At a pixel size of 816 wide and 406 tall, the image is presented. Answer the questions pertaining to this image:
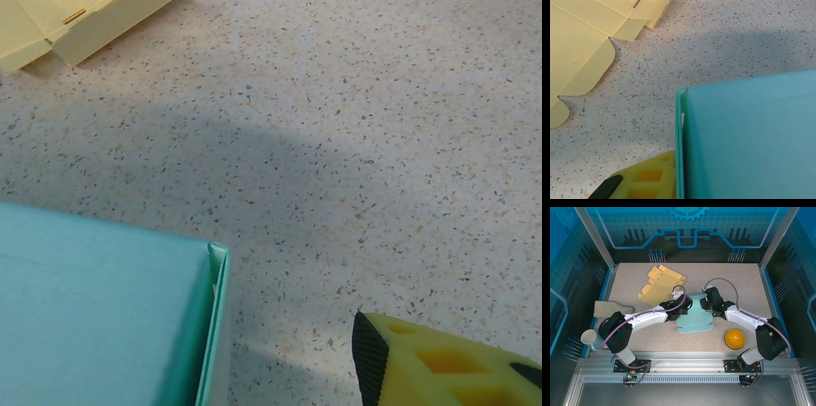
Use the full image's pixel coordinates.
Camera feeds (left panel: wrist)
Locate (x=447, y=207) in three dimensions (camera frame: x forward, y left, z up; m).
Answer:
(0.237, -0.126, -0.001)

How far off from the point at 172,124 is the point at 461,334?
0.241 m

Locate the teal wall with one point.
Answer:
[212, 321]

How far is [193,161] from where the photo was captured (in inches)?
9.18

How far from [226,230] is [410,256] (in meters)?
0.124

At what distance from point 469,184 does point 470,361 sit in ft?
0.708

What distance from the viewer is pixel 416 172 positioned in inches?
9.62

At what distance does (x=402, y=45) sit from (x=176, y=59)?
193 millimetres

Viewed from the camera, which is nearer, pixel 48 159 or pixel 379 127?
pixel 48 159

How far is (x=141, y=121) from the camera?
0.241 m

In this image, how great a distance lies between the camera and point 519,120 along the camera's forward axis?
269 millimetres

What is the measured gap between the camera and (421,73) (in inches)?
10.94

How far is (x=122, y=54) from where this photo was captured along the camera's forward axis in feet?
0.853

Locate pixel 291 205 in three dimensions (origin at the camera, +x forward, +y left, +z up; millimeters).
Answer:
(228, -13, 0)

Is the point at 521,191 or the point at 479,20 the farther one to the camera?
the point at 479,20

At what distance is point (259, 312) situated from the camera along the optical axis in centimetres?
20.2

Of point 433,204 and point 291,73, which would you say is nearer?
point 433,204

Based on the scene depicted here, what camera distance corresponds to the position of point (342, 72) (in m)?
0.271
